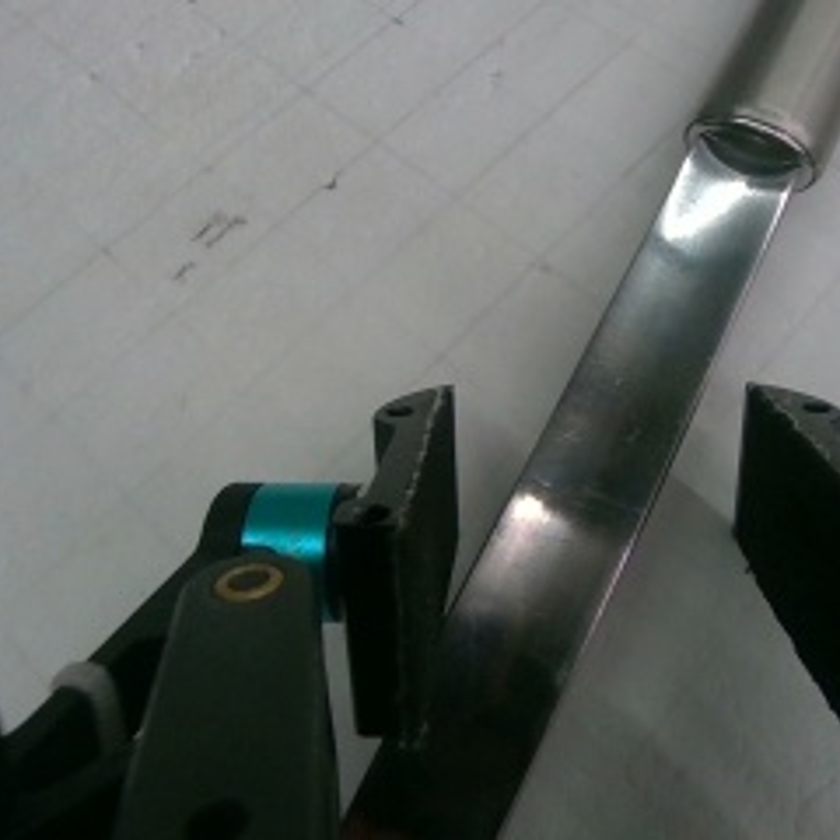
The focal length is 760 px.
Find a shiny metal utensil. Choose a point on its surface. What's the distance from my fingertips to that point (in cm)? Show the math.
Where the fingertips would meet: pixel (580, 478), depth ≈ 11.2 cm
Shiny metal utensil: pixel (442, 785), depth ≈ 8.0 cm
Ahead = object depth − fingertip depth = 8.0 − 11.2 = -3.2 cm
Right of the fingertips ≈ -1.7 cm
Down from the fingertips ≈ 3.0 cm
Distance = √(ahead² + right² + down²) = √((-3.2)² + (-1.7)² + 3.0²) = 4.7 cm
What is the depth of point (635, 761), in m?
0.096
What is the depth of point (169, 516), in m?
0.112
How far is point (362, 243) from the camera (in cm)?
12.9
